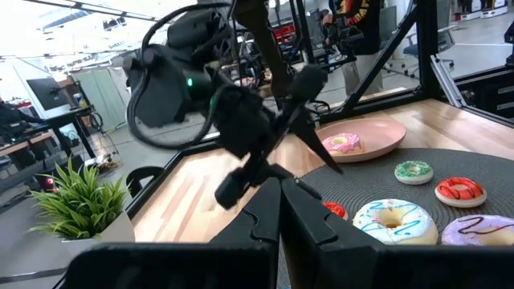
You're looking through the wrist camera. How would you move to aim straight at the white donut near (391, 219)? Use centimetres. Reply in plain English.
14.1 cm to the right and 12.3 cm down in the gripper frame.

How far to the left or right of where the gripper is pointing is the lilac donut near (475, 229)? Use centimetres. Reply in plain English.
19.6 cm to the right to line up with the lilac donut near (475, 229).

In the wrist image, what vertical offset does the lilac donut near (475, 229) have from the end effector's pointing axis? Use centimetres. Tell me briefly.
10.2 cm down relative to the gripper axis.

What is the projected distance from the fingertips to the pink-frosted donut near (345, 144) along the approach direction? Use centimetres. Tell me briefly.
The pink-frosted donut near (345, 144): 38.2 cm.

After a 5 cm push forward along its pointing axis, is the end effector still shy of the lilac donut near (475, 229)?
yes

From the wrist camera, does the pink-frosted donut near (345, 144) show up left or right of the gripper? Tell me briefly.
Going by the photo, right.

Would the hand remain short of the white donut near (391, 219) following a 6.9 cm forward move along its axis?
yes

